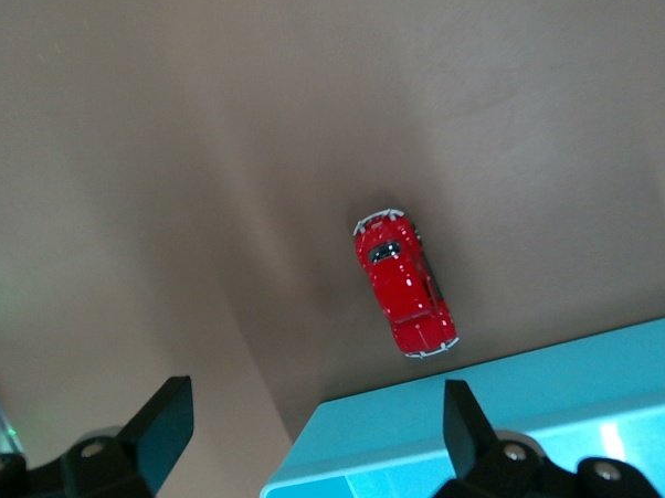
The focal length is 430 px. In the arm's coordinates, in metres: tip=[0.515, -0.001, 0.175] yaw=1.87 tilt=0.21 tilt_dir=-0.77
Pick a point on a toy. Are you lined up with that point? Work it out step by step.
Toy: at (388, 241)
Where the gripper would land: (371, 275)
Offset right in the picture ≈ 0.012 m
Offset up in the picture ≈ 0.025 m
Picture right, in the arm's axes = (cos(yaw), sin(yaw)) = (cos(1.87), sin(1.87)) = (-0.295, 0.956)
Picture up, in the arm's axes = (-sin(yaw), cos(yaw)) = (-0.956, -0.295)
Move = offset right × picture right + offset up × picture up = 0.012 × (-0.295, 0.956) + 0.025 × (-0.956, -0.295) = (-0.027, 0.004) m
New position = tip + move = (0.515, -0.001) + (-0.027, 0.004) = (0.488, 0.003) m
Length of the move = √((-0.027)² + 0.004²) = 0.027 m
Lined up (within 0.02 m)? 0.027 ≥ 0.02, so no
